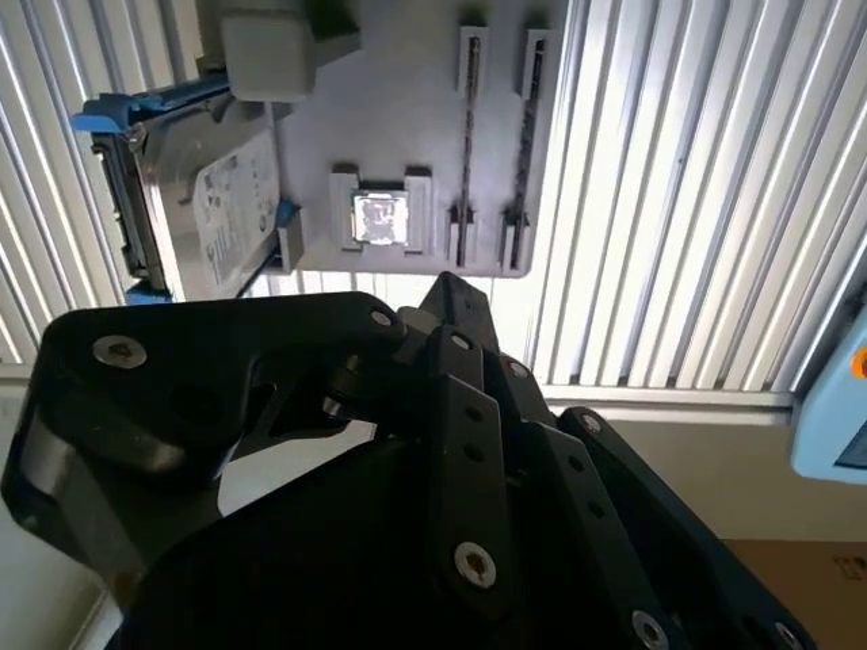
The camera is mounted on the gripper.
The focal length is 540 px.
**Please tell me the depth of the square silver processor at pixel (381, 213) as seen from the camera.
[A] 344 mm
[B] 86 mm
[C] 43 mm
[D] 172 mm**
A

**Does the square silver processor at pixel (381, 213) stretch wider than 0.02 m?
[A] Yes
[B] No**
A

